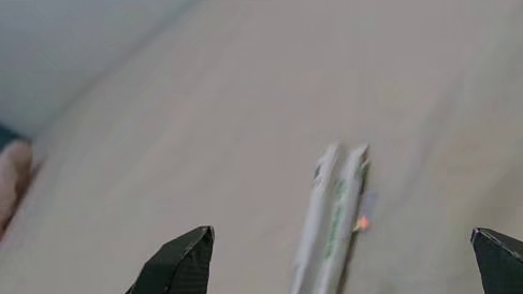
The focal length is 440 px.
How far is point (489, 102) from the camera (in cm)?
20.9
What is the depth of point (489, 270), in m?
0.10
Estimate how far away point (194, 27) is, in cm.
76.9
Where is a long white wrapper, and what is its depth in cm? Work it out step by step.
Position in the image: (320, 269)
Edge pixels: (294, 270), (340, 281)
Size in pixels = √((340 − 294)² + (281 − 270)²) = 47 px
Actual size ≈ 2.4 cm
Distance from the camera = focal length × actual size / size in pixels = 440 × 2.4 / 47 = 22.5 cm
